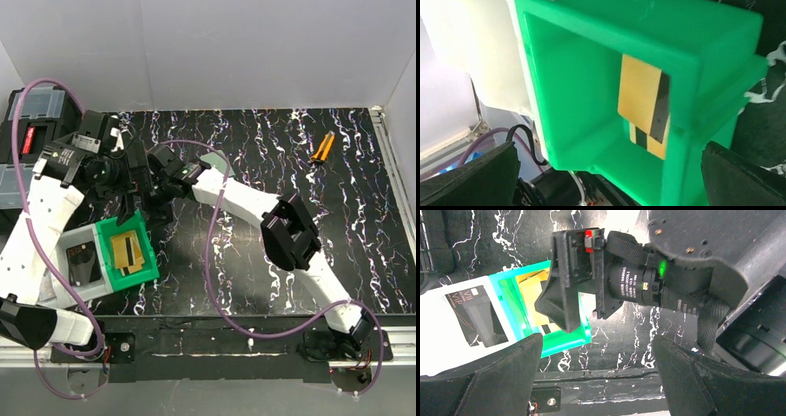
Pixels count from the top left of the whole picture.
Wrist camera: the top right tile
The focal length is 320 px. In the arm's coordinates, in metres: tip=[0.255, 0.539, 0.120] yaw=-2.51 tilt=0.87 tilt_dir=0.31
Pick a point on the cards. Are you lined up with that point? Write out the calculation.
Cards: pixel (644, 97)
Going straight down, the gripper lands at: (713, 72)
Error right in the image ≈ -0.041 m
Error up in the image ≈ -0.033 m
Image right, in the arm's axes = (cos(yaw), sin(yaw)) = (cos(-2.51), sin(-2.51)) = (-0.807, -0.590)
Image up, in the arm's axes = (-sin(yaw), cos(yaw)) = (0.590, -0.807)
Move = error right · image right + error up · image up = -0.041 · (-0.807, -0.590) + (-0.033) · (0.590, -0.807) = (0.014, 0.051) m
Target = tip + move = (0.255, 0.539) + (0.014, 0.051) = (0.269, 0.590) m
Distance to move = √(0.014² + 0.051²) = 0.053 m
Lined up (within 0.02 m)? 0.053 ≥ 0.02, so no
